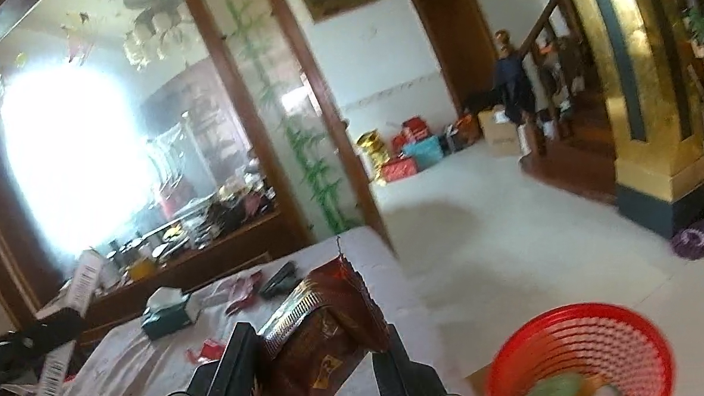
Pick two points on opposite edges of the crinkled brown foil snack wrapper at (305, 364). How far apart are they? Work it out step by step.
Physical size: about 3.2 cm
Edge pixels: (264, 326), (336, 393)
Size in the image = sqrt((336 - 264)^2 + (393 - 326)^2) = 98 px
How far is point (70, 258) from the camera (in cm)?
159.7
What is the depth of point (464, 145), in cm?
418.1
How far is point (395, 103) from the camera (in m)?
4.451
